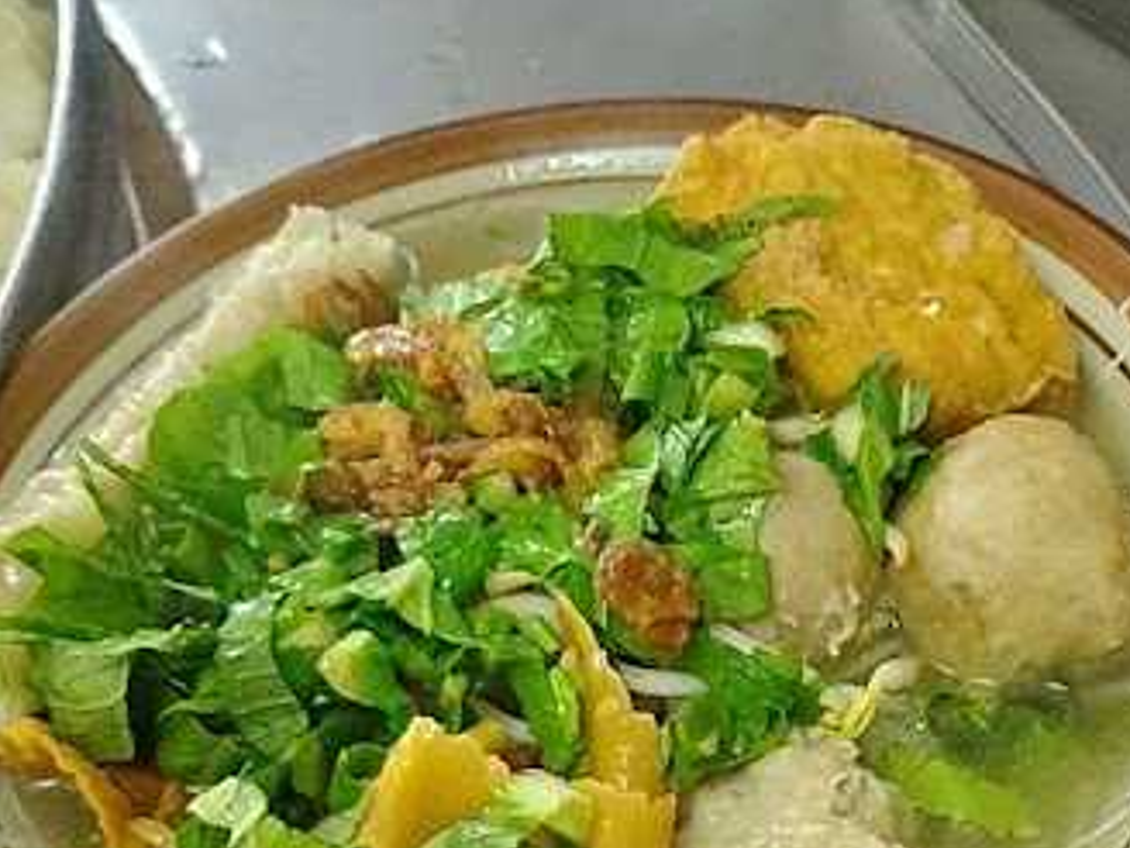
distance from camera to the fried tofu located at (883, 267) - 0.535 metres
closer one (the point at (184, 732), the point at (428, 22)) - the point at (184, 732)
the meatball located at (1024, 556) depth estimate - 0.508 metres
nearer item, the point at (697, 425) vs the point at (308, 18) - the point at (697, 425)
